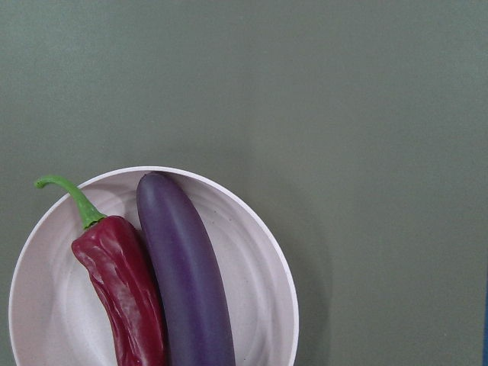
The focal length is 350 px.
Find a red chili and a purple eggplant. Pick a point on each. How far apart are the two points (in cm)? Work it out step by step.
Red chili: pixel (110, 249), depth ≈ 22.3 cm
Purple eggplant: pixel (181, 255), depth ≈ 21.8 cm
Gap in the image plane ≈ 4.6 cm
Depth gap = 22.3 − 21.8 = 0.5 cm
Straight-line distance = √(gap in the image plane² + depth gap²) = √(4.6² + 0.5²) = 4.6 cm
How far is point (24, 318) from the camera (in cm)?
24.9
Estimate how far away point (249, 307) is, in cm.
24.8
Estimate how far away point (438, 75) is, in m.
0.245
